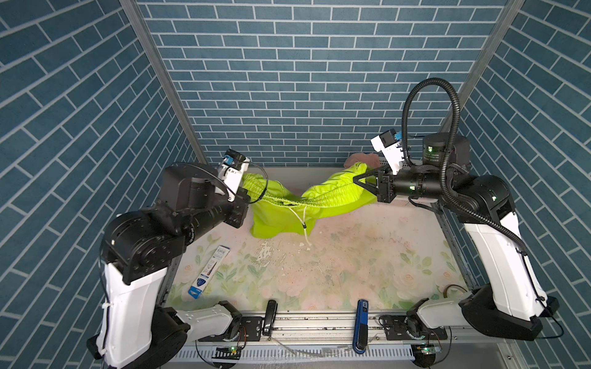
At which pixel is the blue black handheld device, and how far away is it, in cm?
(361, 326), 74.1 cm
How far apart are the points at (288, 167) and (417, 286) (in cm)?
84.4
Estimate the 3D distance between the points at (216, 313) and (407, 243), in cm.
76.7
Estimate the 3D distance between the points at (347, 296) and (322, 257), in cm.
17.0
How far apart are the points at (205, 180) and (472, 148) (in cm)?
101.9
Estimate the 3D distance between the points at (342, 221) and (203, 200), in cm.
78.1
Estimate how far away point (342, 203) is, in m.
0.56
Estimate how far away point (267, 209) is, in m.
0.68
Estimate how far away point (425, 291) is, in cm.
83.7
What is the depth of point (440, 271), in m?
0.88
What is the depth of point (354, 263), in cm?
90.5
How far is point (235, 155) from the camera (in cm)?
41.8
